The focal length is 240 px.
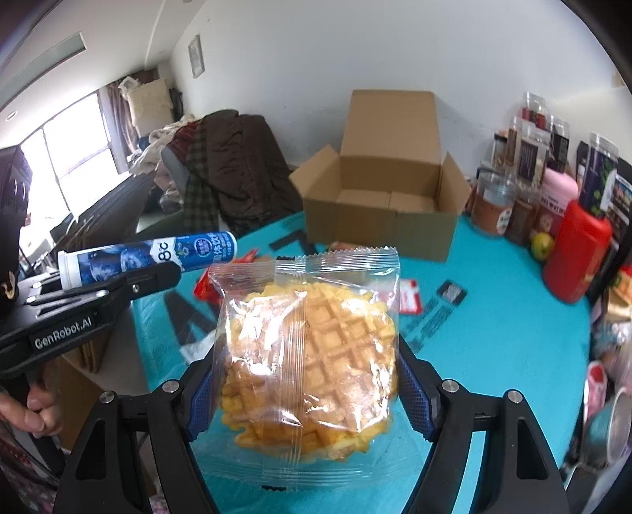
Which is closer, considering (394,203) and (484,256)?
(484,256)

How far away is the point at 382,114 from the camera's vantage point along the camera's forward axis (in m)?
0.496

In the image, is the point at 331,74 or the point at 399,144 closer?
the point at 399,144

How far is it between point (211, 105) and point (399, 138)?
5.719ft

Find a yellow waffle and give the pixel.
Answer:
[312,348]

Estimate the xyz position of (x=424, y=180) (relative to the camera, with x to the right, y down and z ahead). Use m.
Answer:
(0.249, -0.200, 0.477)

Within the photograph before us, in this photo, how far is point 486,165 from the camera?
414 mm

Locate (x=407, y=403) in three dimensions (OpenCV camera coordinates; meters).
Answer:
(0.037, 0.052, 0.079)

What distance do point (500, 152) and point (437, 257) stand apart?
344mm

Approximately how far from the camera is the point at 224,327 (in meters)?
0.104

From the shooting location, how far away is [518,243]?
0.351 meters

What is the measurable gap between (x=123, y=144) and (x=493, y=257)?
3.570 metres

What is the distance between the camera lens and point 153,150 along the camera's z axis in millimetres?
1404

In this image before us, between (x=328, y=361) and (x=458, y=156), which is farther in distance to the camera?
(x=458, y=156)

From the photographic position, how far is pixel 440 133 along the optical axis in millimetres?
515

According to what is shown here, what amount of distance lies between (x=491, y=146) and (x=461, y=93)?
0.155 meters

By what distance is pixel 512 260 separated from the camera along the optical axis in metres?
0.326

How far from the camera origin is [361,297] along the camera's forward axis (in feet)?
0.360
